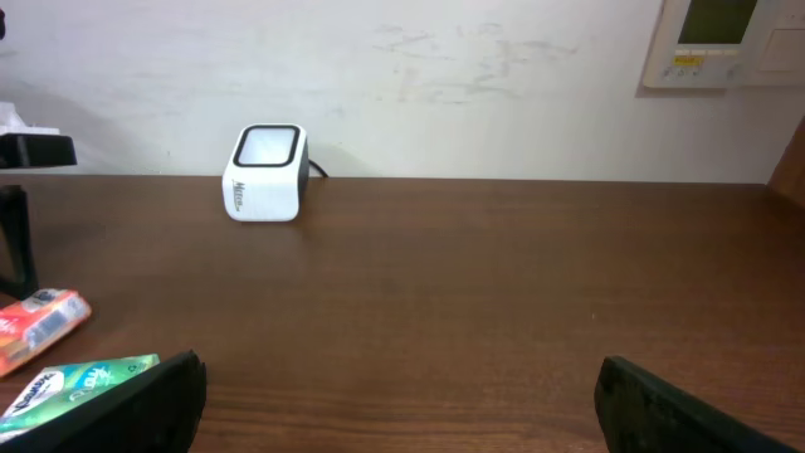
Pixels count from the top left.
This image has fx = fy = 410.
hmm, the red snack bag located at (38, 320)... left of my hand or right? My answer: left.
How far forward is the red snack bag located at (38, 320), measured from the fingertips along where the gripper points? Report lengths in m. About 0.176 meters along the axis.
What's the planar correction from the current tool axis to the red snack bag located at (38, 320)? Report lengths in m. Move the gripper 0.276 meters left and 0.123 meters down.
